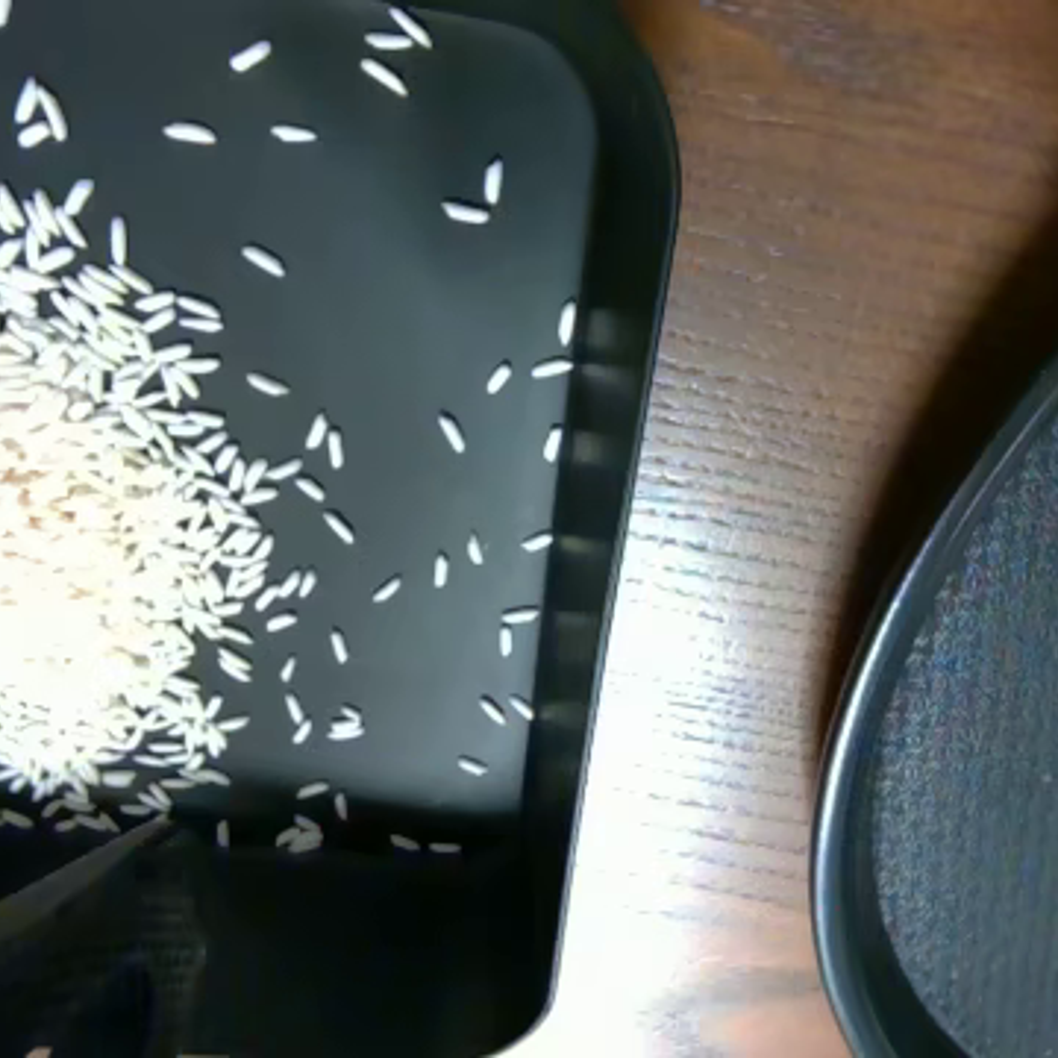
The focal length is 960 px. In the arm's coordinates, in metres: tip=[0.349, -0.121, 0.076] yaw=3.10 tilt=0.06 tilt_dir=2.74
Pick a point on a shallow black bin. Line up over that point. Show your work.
Shallow black bin: pixel (380, 944)
Going straight down, the gripper lands at: (632, 538)
Error right in the picture ≈ -0.051 m
Error up in the picture ≈ -0.090 m
Picture right, in the arm's axes = (cos(yaw), sin(yaw)) = (cos(3.10), sin(3.10)) = (-0.999, 0.042)
Picture up, in the arm's axes = (-sin(yaw), cos(yaw)) = (-0.042, -0.999)
Move = error right × picture right + error up × picture up = -0.051 × (-0.999, 0.042) + (-0.090) × (-0.042, -0.999) = (0.055, 0.088) m
Target = tip + move = (0.349, -0.121) + (0.055, 0.088) = (0.404, -0.033) m
Length of the move = √(0.055² + 0.088²) = 0.104 m
Already lined up (within 0.02 m)? 0.104 ≥ 0.02, so no
